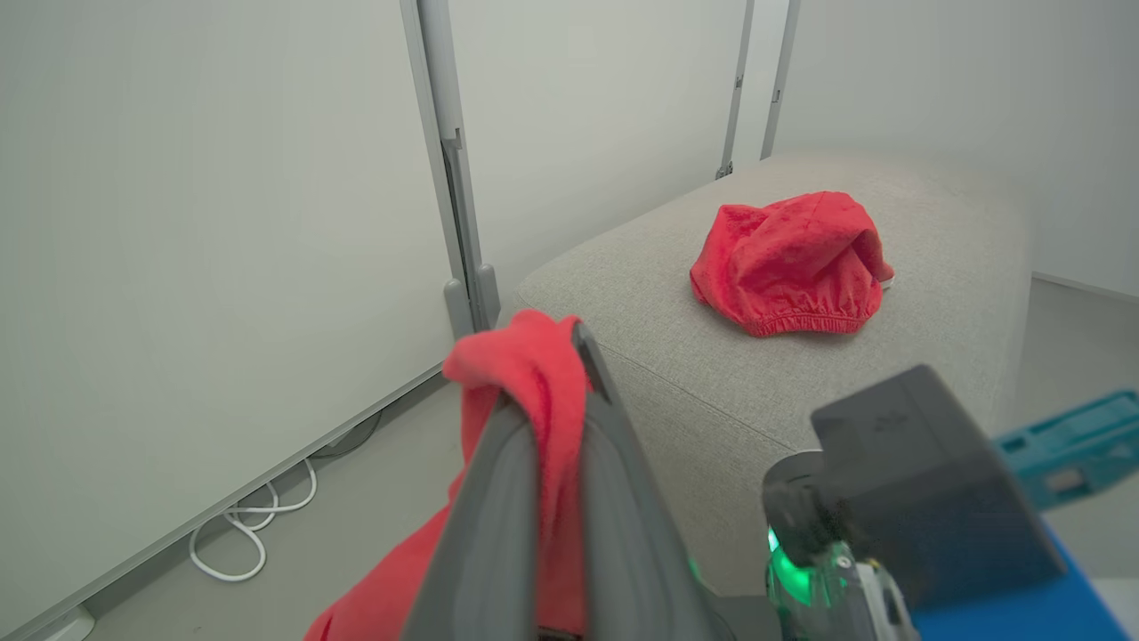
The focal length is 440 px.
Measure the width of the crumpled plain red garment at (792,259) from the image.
Maybe 12.9 cm.

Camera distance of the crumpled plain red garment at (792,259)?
The camera is 40.6 cm from the crumpled plain red garment at (792,259).

